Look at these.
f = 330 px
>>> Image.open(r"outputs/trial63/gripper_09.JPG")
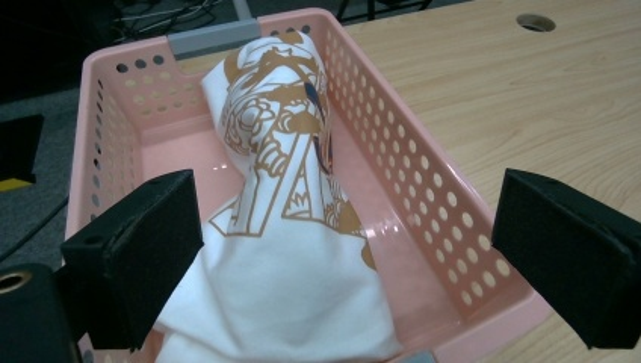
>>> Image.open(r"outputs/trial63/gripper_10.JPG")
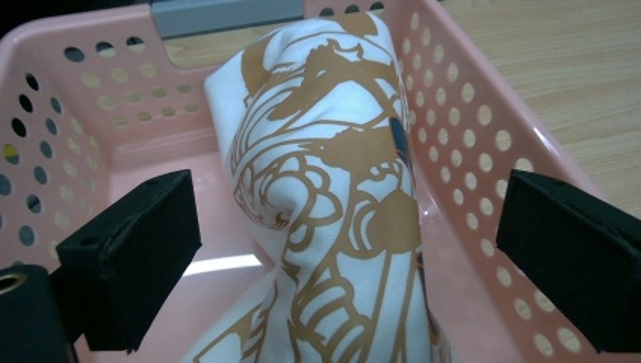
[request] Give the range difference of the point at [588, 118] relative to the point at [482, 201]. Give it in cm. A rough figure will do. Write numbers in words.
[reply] Eight centimetres
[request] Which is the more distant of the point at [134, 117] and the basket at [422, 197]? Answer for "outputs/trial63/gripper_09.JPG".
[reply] The point at [134, 117]
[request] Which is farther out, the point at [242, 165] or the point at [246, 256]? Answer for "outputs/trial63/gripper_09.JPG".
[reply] The point at [242, 165]
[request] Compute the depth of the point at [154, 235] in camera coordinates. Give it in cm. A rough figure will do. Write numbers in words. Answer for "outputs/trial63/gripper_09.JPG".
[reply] Seven centimetres
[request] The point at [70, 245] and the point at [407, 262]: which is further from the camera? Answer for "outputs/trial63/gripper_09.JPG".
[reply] The point at [407, 262]
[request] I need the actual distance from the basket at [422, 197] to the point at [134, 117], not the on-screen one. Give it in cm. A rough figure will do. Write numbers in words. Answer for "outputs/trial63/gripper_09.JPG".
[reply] Twenty-seven centimetres
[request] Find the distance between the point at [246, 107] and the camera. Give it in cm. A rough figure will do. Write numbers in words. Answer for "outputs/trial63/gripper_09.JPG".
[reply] Twenty-one centimetres
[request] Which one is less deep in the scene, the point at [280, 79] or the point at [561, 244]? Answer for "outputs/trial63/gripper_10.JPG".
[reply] The point at [561, 244]
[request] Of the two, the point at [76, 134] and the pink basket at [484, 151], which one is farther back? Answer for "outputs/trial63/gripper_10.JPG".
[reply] The point at [76, 134]
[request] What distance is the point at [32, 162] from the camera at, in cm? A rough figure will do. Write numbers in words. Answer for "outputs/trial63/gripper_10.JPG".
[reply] Fourteen centimetres
